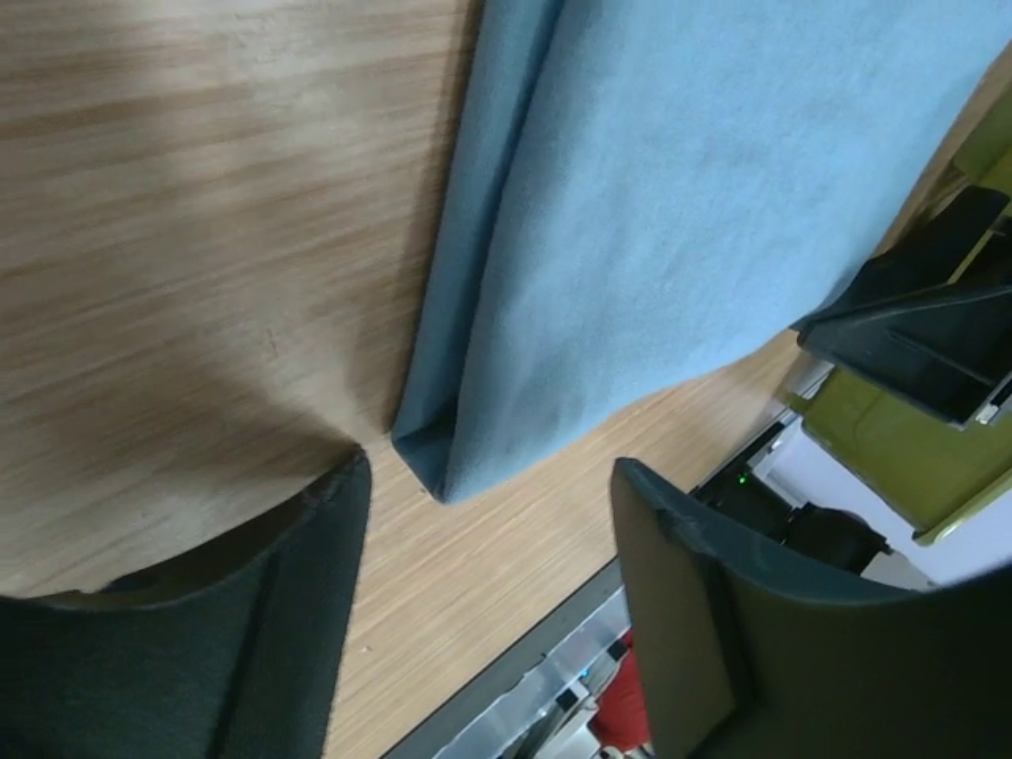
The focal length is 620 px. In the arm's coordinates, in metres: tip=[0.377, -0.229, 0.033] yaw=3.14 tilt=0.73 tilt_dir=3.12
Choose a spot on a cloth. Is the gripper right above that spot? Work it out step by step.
Cloth: at (675, 173)
Where the gripper would land: (493, 458)
Error right in the picture: about 0.061 m
Error up in the picture: about 0.049 m
Picture right, in the arm's axes = (cos(yaw), sin(yaw)) = (cos(3.14), sin(3.14)) = (-1.000, 0.002)
Picture up, in the arm's axes = (-sin(yaw), cos(yaw)) = (-0.002, -1.000)
Move = error right * picture right + error up * picture up = 0.061 * (-1.000, 0.002) + 0.049 * (-0.002, -1.000) = (-0.061, -0.049) m
New position = tip + move = (0.377, -0.229) + (-0.061, -0.049) = (0.316, -0.278) m
Length of the move = sqrt((-0.061)^2 + (-0.049)^2) = 0.078 m
Lined up (within 0.02 m)? 0.078 >= 0.02, so no
